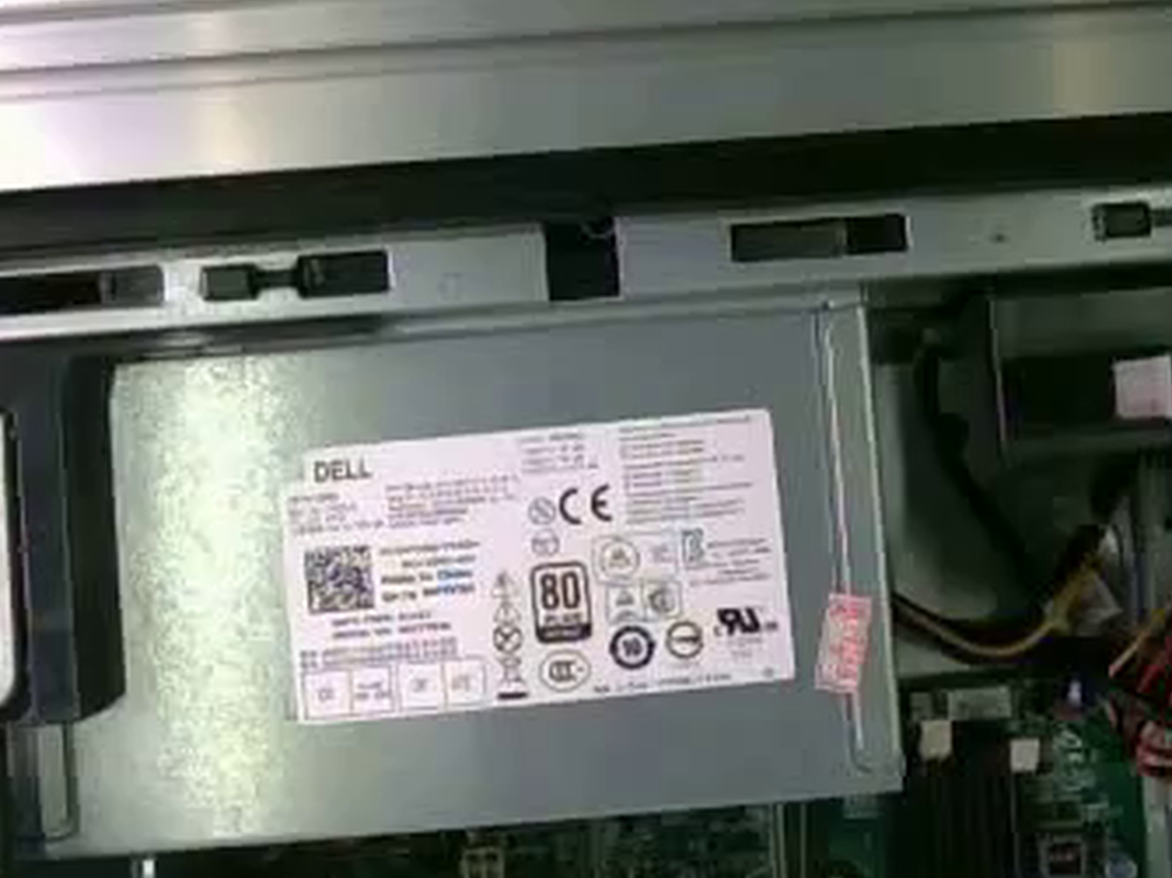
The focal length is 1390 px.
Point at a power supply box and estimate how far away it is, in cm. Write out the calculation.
Location: (484, 575)
Edge pixels: (122, 602), (878, 541)
Size in the image = sqrt((878 - 122)**2 + (602 - 541)**2) = 758 px
True size ~ 11.8 cm
Distance from the camera = focal length * true size / size in the image = 1390 * 11.8 / 758 = 21.6 cm
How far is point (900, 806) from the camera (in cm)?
34.8
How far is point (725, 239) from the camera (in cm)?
20.8
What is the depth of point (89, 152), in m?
0.374
